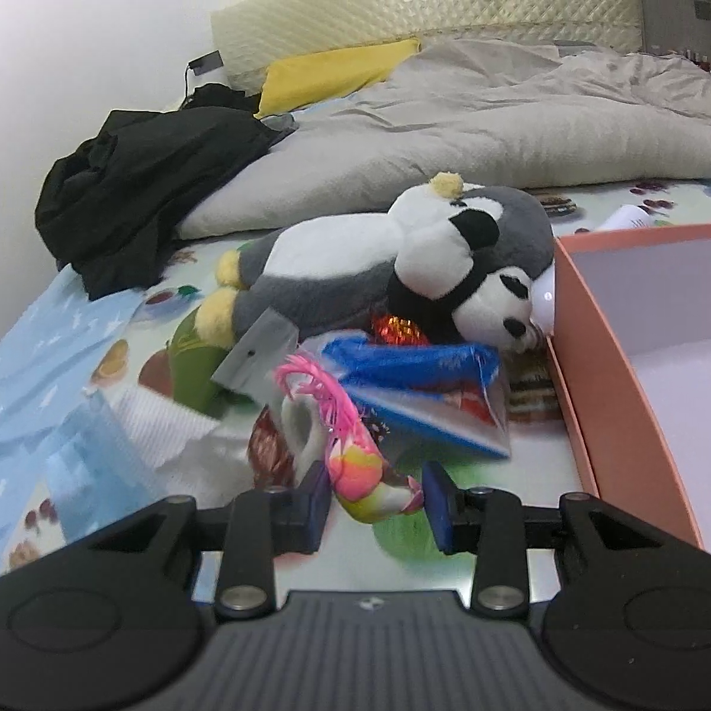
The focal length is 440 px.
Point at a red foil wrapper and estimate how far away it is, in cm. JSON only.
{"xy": [399, 328], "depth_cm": 31.5}
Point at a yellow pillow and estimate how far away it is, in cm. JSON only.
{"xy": [336, 71], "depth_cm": 139.7}
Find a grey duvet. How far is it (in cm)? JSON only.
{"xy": [485, 119], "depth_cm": 57.1}
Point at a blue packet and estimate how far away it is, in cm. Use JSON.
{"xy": [425, 367], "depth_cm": 28.4}
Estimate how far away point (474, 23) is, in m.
1.329
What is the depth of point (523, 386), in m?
0.340
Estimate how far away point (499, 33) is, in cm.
133.7
